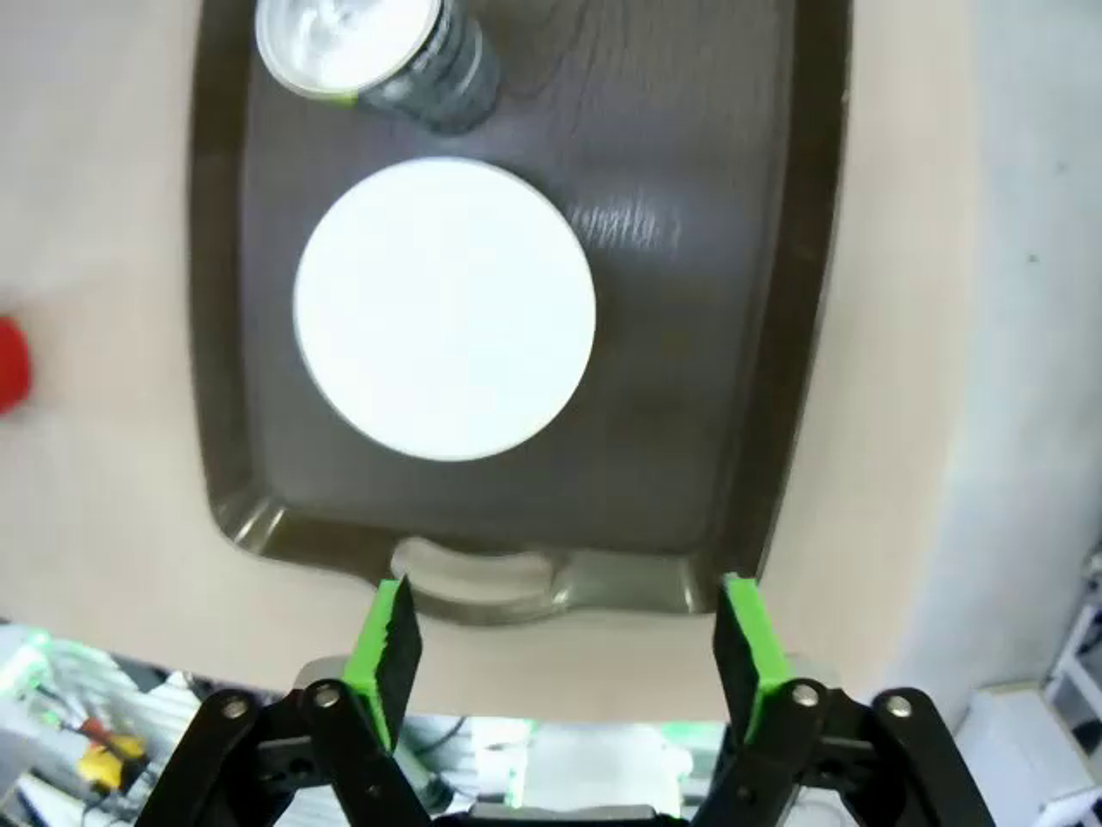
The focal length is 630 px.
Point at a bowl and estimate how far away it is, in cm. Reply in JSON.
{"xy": [445, 310], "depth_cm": 22.1}
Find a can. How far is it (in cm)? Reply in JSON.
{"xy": [371, 52], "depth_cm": 13.4}
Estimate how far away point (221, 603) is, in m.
0.357
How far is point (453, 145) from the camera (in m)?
0.251
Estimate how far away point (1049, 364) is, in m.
1.093
